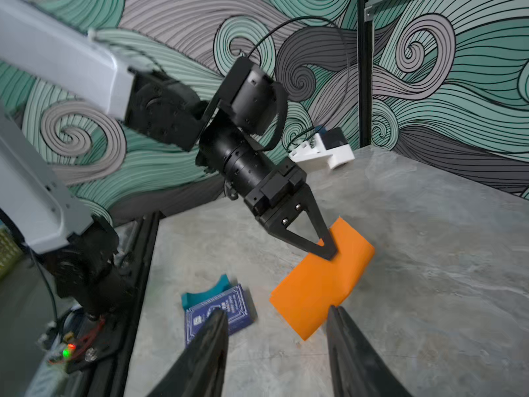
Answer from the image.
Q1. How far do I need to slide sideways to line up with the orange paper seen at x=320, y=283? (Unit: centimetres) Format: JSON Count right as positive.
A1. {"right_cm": 4.7}

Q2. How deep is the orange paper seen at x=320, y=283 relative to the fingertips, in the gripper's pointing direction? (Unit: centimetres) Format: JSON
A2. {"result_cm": 10.9}

